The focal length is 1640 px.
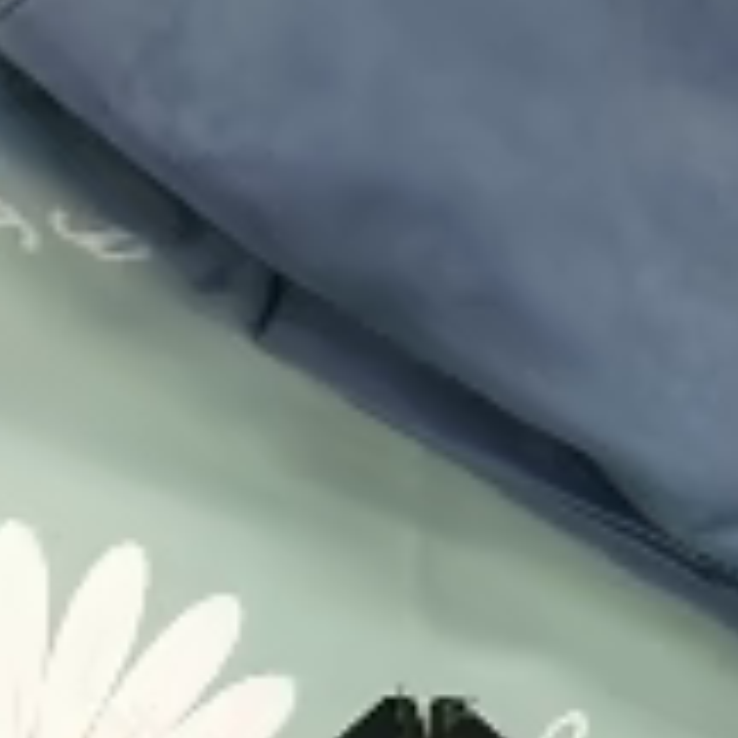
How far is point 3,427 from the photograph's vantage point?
0.300 metres

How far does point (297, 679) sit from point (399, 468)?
0.048 metres

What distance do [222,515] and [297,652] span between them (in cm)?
3.1

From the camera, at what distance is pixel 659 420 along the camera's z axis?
32.9 centimetres

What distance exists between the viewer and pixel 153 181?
318mm

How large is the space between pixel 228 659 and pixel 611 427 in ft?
0.289

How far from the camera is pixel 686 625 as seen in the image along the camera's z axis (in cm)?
36.4

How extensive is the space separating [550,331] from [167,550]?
0.084m

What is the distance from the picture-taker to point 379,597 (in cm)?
33.0

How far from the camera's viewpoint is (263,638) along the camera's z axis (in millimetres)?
318

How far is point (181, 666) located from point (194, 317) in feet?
0.219

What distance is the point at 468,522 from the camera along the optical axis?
34.1 cm

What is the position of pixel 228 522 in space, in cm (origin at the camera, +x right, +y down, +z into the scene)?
(-2.7, 3.0, 31.8)

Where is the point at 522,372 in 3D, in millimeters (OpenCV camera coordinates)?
(30, 1, 319)

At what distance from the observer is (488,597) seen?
0.342m

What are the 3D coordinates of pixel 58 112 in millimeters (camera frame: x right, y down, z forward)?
(-57, -47, 310)

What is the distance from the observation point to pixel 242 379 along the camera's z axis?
322mm

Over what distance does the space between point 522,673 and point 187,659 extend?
7.5cm
